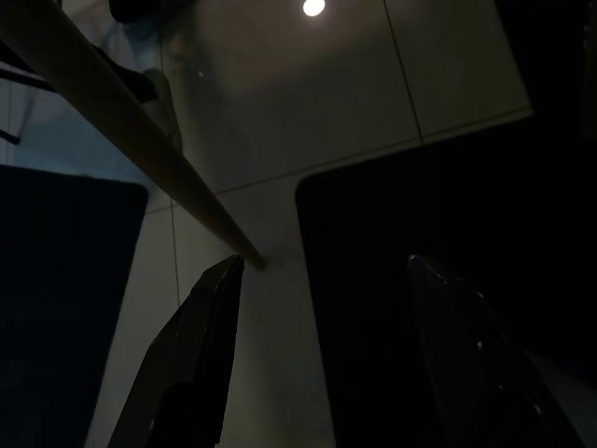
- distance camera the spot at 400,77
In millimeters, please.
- 734 mm.
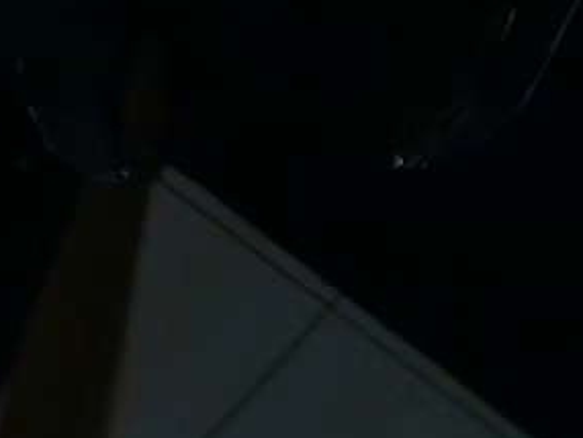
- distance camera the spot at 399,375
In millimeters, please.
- 727 mm.
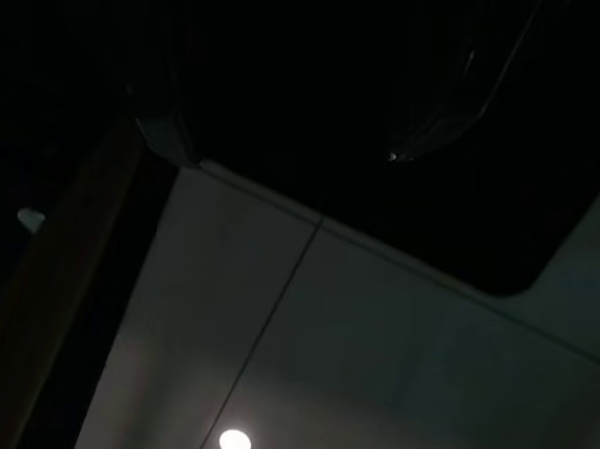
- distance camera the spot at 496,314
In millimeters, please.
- 731 mm.
